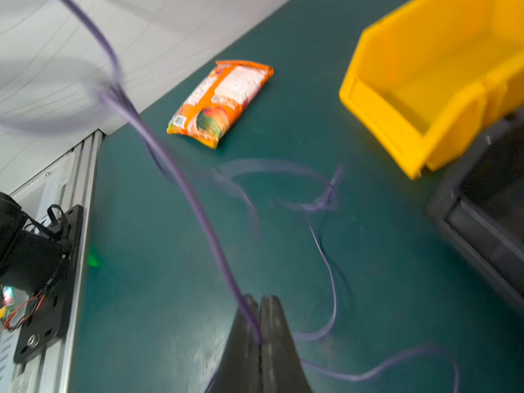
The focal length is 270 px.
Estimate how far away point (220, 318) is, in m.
0.245
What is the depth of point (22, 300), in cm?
35.5
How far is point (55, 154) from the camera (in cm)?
60.8
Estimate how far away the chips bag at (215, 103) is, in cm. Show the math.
Real size ~ 15.5 cm
Edge pixels: (191, 136), (248, 61)
Size in pixels = sqrt((248 - 191)**2 + (136 - 61)**2) = 94 px
Distance = focal length * real size / size in pixels = 270 * 15.5 / 94 = 44.5 cm
